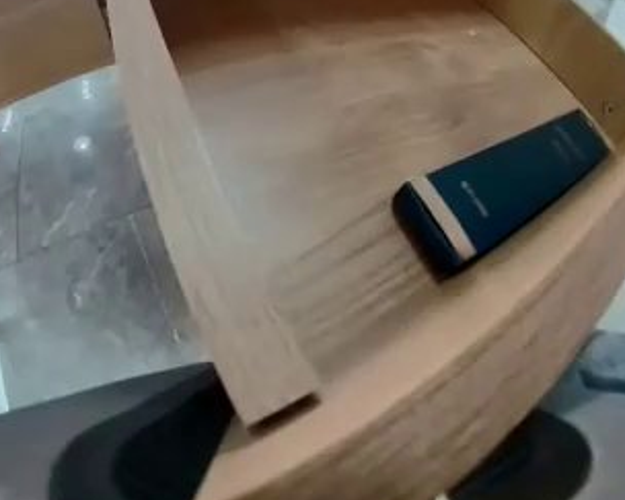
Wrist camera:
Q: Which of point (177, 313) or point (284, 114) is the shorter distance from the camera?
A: Point (284, 114).
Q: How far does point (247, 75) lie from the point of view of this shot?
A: 14.7 cm.
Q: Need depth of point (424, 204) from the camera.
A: 13.2 cm.
